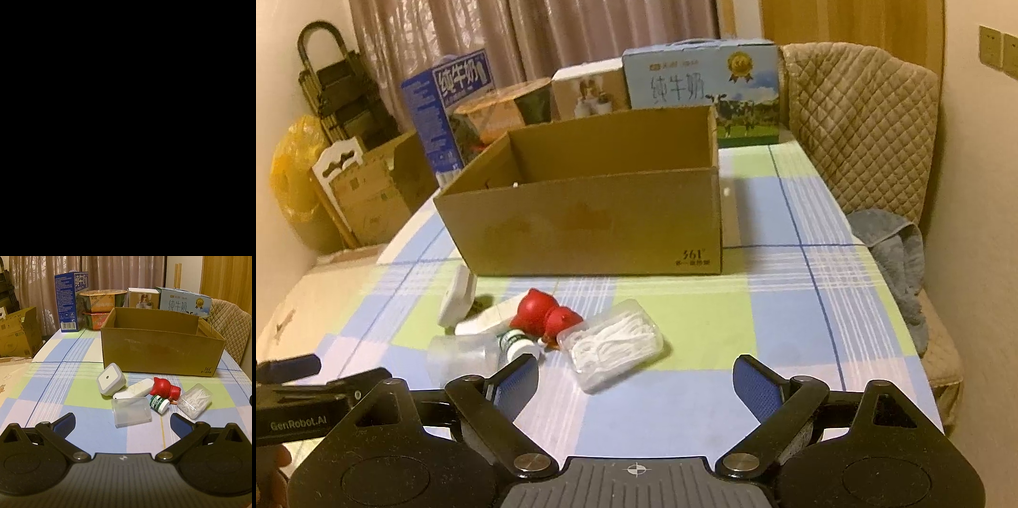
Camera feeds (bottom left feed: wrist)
| the white flat case located at (136, 390) camera range (inches) | 13 |
| Euclidean distance the open cardboard box located at (161, 351) to the red figurine located at (164, 388) (inches) | 4 |
| the white box located at (143, 297) range from camera (inches) | 21 |
| the red figurine located at (164, 388) depth estimate (inches) | 12 |
| more distant: the open cardboard box located at (161, 351) or the light blue milk carton located at (185, 303) | light blue milk carton |
| camera-to-spot at (238, 451) distance (inches) | 2 |
| the dark blue milk carton located at (71, 300) z-depth (inches) | 20 |
| more distant: the spot at (155, 340) or the spot at (161, 432) | spot at (155, 340) |
